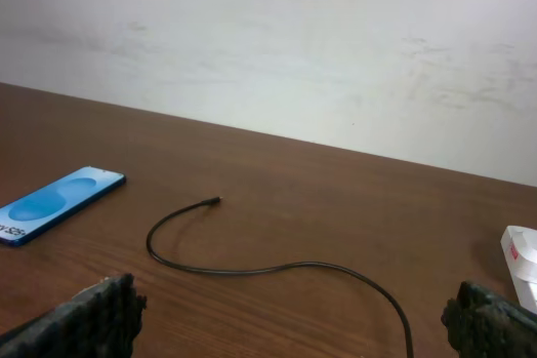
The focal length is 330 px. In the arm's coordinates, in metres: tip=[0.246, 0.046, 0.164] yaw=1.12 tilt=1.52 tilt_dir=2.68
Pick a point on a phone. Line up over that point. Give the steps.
Phone: pixel (12, 225)
Where the gripper would land: below the picture
Gap right in the picture ≈ -0.311 m
Gap up in the picture ≈ 0.231 m
Picture right, in the arm's axes = (cos(yaw), sin(yaw)) = (cos(1.12), sin(1.12)) = (0.436, 0.900)
Picture up, in the arm's axes = (-sin(yaw), cos(yaw)) = (-0.900, 0.436)
Move = gap right × picture right + gap up × picture up = -0.311 × (0.436, 0.900) + 0.231 × (-0.900, 0.436) = (-0.343, -0.179) m
Goal = tip + move = (0.246, 0.046) + (-0.343, -0.179) = (-0.097, -0.133) m
Distance to move = √((-0.343)² + (-0.179)²) = 0.387 m
Lined up to begin with (within 0.02 m)? 0.387 ≥ 0.02, so no
